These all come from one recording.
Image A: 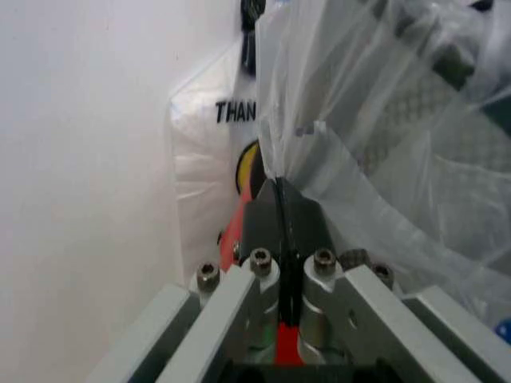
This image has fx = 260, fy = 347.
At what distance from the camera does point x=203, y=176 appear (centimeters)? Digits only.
39.3
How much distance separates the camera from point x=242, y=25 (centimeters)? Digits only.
40.0
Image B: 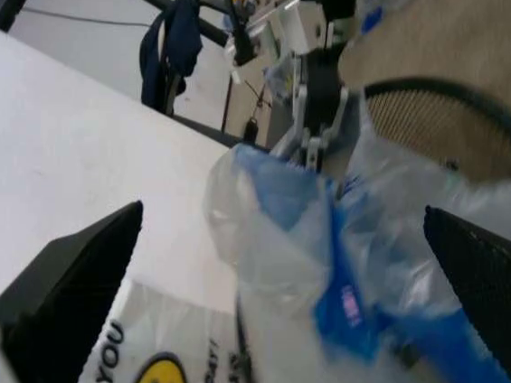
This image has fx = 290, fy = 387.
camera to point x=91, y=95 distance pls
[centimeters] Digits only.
66.1
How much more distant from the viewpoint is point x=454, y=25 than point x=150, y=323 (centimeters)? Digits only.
15.7
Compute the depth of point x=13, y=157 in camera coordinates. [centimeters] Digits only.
51.5
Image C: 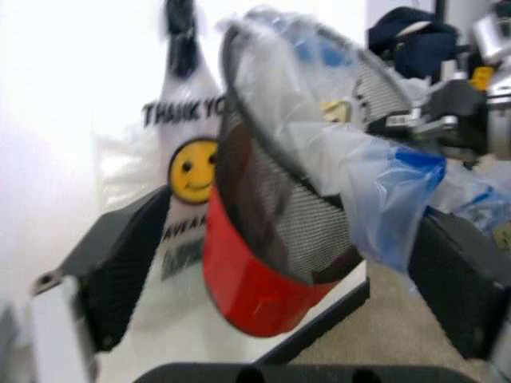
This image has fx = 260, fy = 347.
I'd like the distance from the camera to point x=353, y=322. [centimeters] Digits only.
74.1
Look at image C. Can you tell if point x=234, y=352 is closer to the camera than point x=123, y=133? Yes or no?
no
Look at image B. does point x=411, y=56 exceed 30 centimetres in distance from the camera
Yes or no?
yes
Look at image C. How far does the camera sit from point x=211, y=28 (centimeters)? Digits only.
45.6
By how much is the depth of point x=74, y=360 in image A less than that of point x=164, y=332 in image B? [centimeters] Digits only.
7.4
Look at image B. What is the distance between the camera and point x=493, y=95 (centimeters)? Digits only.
49.3
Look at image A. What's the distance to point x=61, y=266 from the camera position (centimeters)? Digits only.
35.7
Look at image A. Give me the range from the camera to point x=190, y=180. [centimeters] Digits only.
38.7
